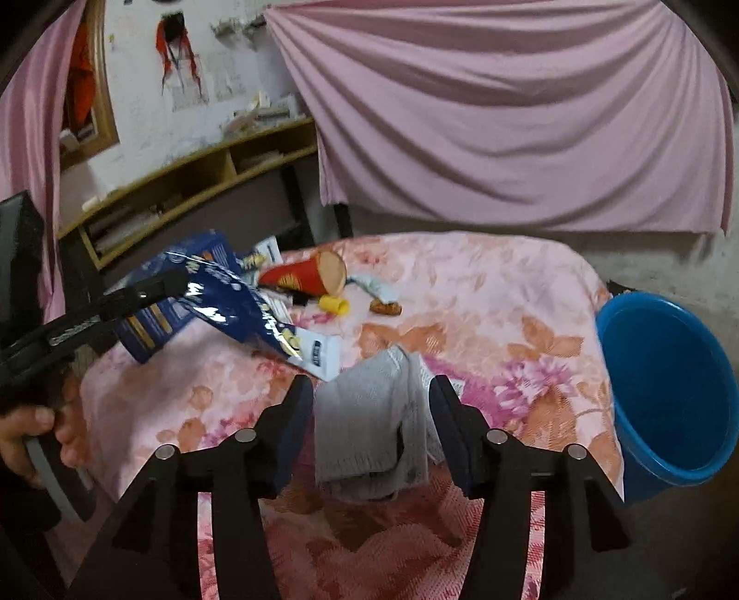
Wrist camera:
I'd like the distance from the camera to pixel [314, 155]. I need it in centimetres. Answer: around 109 centimetres
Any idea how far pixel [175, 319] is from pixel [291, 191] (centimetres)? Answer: around 131 centimetres
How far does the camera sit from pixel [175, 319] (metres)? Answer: around 0.29 metres
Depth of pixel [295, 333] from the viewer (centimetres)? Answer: around 21 centimetres
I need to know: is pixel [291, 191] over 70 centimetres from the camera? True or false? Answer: true
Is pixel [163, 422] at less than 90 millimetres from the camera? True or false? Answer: false
